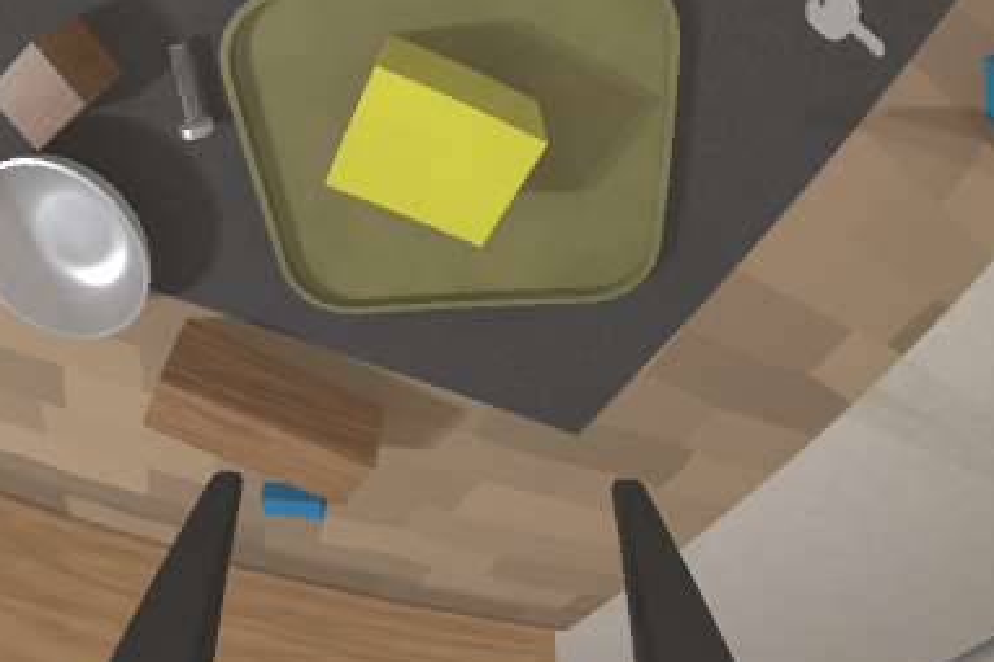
how far do I still have to push forward to be even with the block at (53, 81)
1. 9.1 centimetres
2. 15.5 centimetres
3. 5.3 centimetres
=> 2. 15.5 centimetres
For the bolt at (190, 97), what's the left/right correction for the gripper?
1. 10.4 centimetres left
2. 10.4 centimetres right
=> 1. 10.4 centimetres left
Quick one: lateral offset from the jaws to the block at (53, 81)?
1. 15.3 centimetres left
2. 15.3 centimetres right
=> 1. 15.3 centimetres left
